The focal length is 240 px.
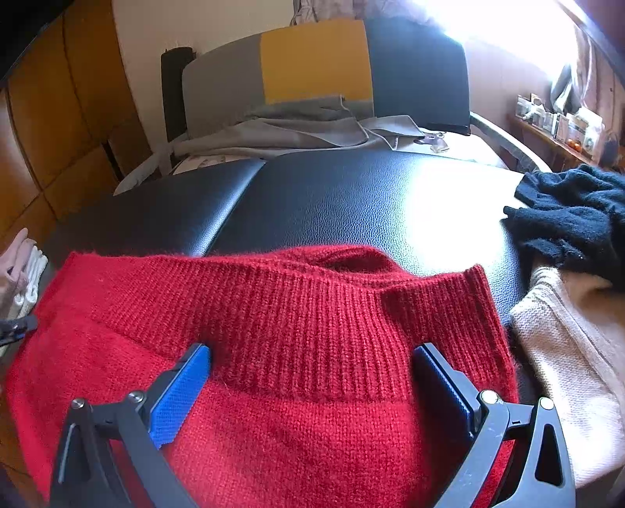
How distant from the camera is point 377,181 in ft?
0.857

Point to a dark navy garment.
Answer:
(574, 215)

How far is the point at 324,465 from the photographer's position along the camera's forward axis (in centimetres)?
7.9

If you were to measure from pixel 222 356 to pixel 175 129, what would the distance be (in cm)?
117.1

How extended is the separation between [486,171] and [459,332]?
1.008 ft

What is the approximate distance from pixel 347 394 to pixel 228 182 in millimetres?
318

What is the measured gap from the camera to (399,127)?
0.545 meters

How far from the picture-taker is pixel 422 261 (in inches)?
6.83

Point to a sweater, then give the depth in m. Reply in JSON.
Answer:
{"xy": [296, 351], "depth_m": 0.118}

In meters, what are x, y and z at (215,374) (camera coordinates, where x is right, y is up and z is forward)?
(-0.054, -0.056, 0.117)

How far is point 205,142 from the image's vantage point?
0.664 m

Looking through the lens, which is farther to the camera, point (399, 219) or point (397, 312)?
point (399, 219)

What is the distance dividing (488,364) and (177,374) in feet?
0.518

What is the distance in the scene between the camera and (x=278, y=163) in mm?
334

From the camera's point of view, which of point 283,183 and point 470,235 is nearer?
point 470,235

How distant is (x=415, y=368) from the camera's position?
112mm

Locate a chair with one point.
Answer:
(312, 63)

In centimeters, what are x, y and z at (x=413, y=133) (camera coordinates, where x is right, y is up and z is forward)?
(27.9, 38.4, 53.3)

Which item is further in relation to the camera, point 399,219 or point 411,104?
point 411,104

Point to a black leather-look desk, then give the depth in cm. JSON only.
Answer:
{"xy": [351, 195], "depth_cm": 24.7}

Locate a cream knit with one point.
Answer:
(574,351)

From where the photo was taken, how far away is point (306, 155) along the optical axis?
0.340 m
